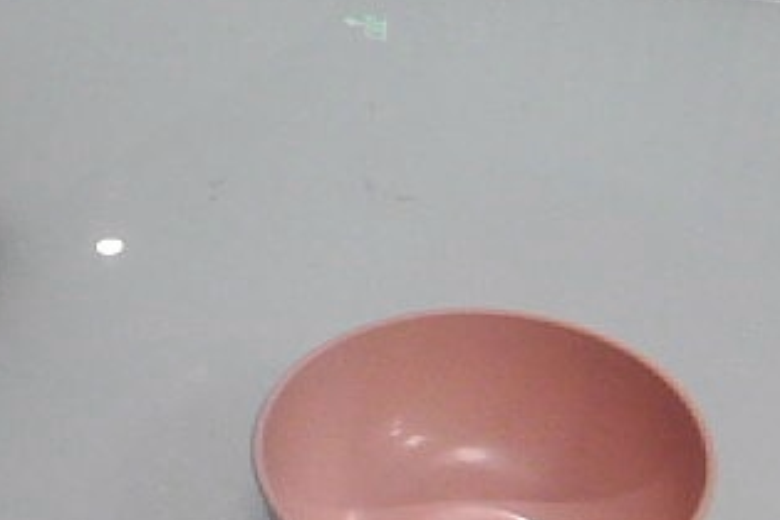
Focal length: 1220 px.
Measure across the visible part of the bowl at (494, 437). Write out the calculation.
True span ≈ 13.4 cm
Edges: (253, 443), (710, 475)
Apparent span = sqrt((710 - 253)^2 + (475 - 443)^2) = 458 px
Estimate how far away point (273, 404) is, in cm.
37.1
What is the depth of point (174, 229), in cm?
55.2
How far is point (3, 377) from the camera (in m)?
0.456
